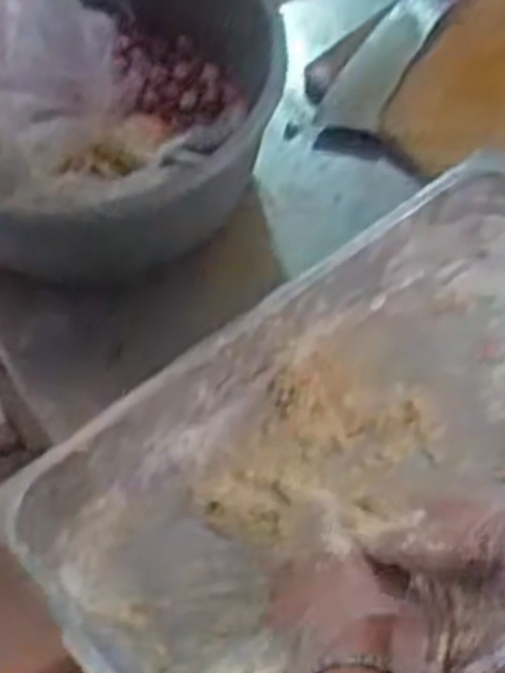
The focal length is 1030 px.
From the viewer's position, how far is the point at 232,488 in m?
0.80

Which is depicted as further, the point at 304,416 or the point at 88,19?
the point at 88,19

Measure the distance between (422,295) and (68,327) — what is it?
32.2cm

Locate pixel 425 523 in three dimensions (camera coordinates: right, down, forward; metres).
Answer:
(0.108, 0.116, 0.633)

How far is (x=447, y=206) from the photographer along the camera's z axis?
0.88m

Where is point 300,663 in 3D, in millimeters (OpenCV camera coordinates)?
(34, 233, 715)

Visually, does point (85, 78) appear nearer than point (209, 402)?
No

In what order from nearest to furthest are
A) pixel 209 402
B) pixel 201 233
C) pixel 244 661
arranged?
pixel 244 661 → pixel 209 402 → pixel 201 233

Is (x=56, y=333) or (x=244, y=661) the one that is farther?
(x=56, y=333)

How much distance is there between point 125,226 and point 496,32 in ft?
1.28

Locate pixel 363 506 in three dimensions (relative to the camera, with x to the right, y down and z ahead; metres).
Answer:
(0.076, 0.117, 0.700)

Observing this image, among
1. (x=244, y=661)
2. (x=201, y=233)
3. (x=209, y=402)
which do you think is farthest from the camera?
(x=201, y=233)

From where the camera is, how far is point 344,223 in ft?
3.31

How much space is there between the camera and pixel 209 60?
1.01m

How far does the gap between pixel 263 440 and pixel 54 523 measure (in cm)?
17.5

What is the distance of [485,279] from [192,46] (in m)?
0.35

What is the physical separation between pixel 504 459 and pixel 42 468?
0.35 metres

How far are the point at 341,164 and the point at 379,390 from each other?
0.26m

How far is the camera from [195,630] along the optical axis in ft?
2.42

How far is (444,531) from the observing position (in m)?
0.62

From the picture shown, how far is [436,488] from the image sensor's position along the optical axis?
788mm

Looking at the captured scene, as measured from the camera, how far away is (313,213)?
1.01 meters

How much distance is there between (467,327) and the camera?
2.871ft
